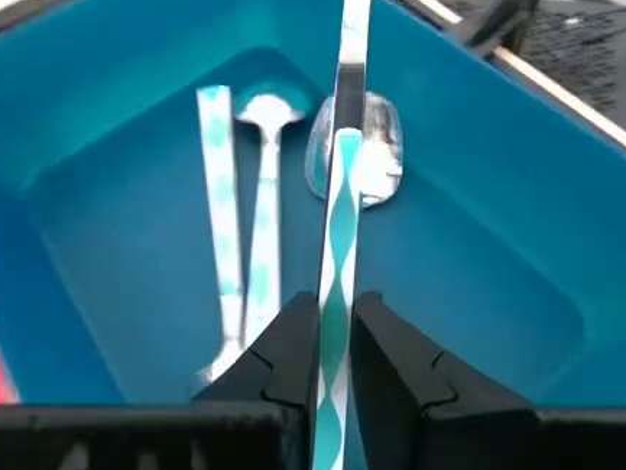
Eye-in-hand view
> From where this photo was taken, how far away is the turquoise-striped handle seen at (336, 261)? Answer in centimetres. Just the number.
9.9
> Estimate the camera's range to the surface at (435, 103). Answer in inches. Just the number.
8.0
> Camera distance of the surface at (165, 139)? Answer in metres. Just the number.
0.254
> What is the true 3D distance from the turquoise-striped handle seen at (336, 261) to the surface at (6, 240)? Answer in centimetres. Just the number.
16.6
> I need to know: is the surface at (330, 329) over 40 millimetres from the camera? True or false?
true
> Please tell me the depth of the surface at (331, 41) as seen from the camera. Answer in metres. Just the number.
0.228
